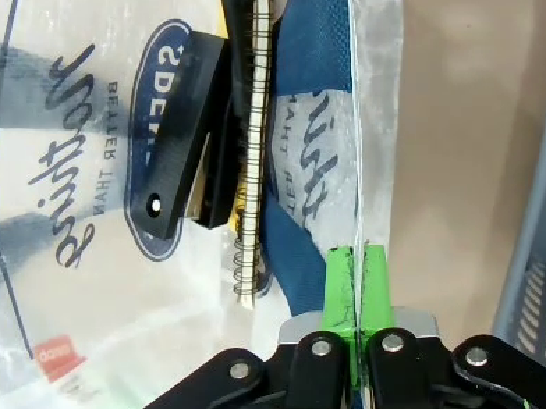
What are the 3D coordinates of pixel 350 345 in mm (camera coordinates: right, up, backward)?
(18, -33, -115)

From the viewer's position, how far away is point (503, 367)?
0.305ft

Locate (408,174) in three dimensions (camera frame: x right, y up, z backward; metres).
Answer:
(0.091, 0.020, -0.330)

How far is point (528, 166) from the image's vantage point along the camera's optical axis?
0.29 m

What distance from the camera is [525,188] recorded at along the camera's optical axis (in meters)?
0.29

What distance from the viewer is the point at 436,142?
319 millimetres

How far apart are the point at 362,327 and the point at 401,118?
0.23m

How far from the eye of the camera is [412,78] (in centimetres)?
31.9

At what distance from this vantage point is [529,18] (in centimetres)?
27.5

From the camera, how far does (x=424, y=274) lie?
335 mm

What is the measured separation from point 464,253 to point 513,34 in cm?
14.9

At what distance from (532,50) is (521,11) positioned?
0.03 metres

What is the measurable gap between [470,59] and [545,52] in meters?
0.05

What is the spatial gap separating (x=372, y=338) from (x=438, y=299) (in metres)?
0.24

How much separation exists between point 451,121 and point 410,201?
0.199 feet

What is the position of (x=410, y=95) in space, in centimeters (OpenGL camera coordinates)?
(9.1, 7.3, -32.2)

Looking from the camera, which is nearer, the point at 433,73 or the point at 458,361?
the point at 458,361

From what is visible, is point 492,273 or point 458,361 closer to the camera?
point 458,361

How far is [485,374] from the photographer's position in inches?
3.63

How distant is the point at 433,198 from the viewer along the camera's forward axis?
32.4 cm
